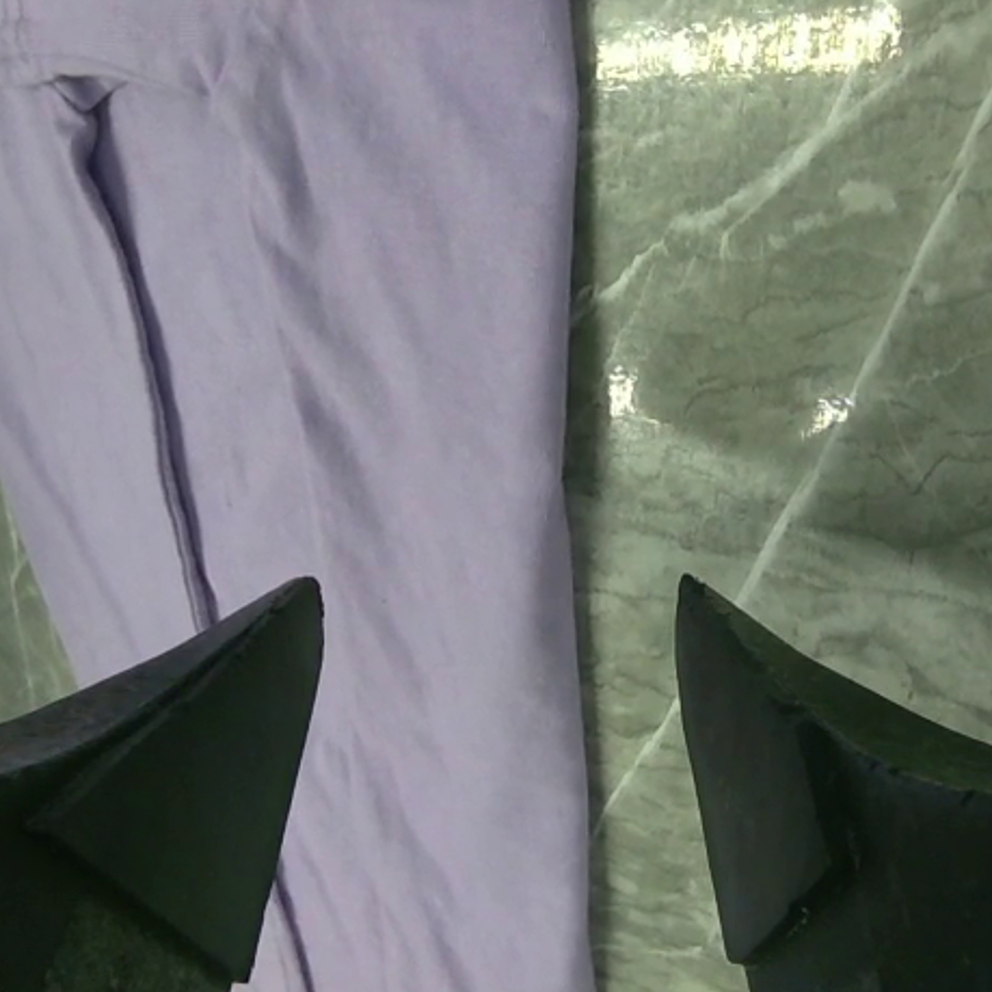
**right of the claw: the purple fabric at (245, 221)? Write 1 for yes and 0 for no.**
0

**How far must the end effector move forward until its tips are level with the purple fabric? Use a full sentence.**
In the gripper's forward direction, the gap from the tips to the purple fabric measures 10.4cm.

